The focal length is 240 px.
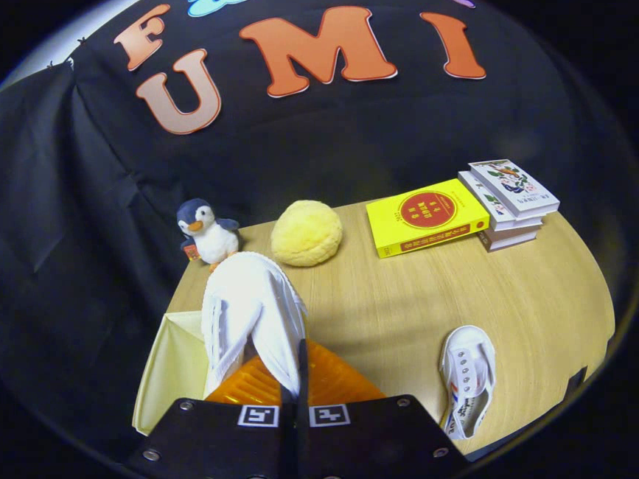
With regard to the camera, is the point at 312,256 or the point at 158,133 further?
the point at 158,133

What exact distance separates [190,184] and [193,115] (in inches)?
11.94

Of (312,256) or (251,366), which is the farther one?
(312,256)

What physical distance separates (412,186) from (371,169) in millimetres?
144

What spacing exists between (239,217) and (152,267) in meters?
0.452

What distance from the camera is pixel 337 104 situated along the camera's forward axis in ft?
1.774

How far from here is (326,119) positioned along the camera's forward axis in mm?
575

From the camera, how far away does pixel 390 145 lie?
611 millimetres

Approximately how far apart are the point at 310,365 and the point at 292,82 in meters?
0.667

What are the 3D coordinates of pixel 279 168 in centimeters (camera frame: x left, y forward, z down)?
(11.7, 70.1, -24.9)

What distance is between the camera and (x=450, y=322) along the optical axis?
0.349m

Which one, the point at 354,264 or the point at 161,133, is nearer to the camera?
the point at 354,264

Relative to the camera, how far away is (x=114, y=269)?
0.691m

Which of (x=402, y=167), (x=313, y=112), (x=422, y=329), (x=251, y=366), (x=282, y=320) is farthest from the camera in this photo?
(x=402, y=167)

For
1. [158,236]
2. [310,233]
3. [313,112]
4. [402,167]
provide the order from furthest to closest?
[158,236] → [402,167] → [313,112] → [310,233]

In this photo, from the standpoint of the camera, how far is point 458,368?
9.75 inches

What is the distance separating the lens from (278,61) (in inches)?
17.67

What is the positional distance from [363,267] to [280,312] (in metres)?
0.380

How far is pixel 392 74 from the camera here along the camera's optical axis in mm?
454

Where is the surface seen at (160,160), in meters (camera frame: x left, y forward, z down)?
(0.566, 0.694, -0.336)

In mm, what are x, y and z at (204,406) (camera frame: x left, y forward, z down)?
(40, 61, 71)

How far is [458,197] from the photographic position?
0.484 m

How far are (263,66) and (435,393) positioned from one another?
86.9cm
